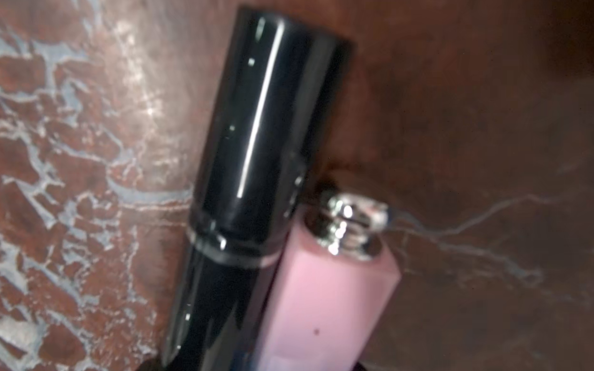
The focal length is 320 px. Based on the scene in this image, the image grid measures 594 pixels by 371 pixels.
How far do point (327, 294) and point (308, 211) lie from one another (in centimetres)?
1.5

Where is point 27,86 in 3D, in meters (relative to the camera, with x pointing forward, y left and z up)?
(0.062, 0.058, 0.020)

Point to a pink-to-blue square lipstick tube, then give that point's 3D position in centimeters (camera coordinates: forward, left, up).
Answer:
(316,322), at (6.5, -0.3, -2.5)

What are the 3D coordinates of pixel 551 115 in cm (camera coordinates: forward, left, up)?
(7.3, -5.0, 1.3)

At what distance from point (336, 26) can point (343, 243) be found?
0.04 meters

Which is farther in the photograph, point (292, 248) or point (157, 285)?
point (157, 285)

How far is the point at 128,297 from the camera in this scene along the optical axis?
0.275 ft

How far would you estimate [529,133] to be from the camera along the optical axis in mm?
74

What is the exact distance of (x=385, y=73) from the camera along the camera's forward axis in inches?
2.65

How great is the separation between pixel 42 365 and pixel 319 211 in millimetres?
104

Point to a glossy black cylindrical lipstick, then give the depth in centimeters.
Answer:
(258, 180), 5.5 centimeters

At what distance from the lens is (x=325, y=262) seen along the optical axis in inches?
2.38

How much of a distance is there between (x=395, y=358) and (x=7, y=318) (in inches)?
4.56

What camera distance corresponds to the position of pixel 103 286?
0.08 m

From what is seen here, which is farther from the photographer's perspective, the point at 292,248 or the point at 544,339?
the point at 544,339

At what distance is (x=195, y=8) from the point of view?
0.196 ft

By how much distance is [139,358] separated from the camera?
0.09 metres

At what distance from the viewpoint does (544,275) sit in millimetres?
88
